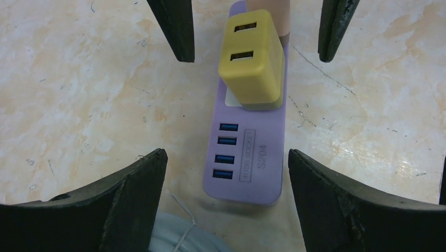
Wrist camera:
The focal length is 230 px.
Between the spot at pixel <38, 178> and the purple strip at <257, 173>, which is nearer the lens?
It looks like the purple strip at <257, 173> is nearer.
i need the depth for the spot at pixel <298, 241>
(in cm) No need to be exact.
Roughly 15 cm from the viewpoint.
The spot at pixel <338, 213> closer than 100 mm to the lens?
yes
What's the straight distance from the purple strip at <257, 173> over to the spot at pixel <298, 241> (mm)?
Around 56 mm, point to point.
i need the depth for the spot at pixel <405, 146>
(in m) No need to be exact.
It's roughly 0.15 m from the lens.
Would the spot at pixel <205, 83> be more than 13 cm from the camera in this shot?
yes
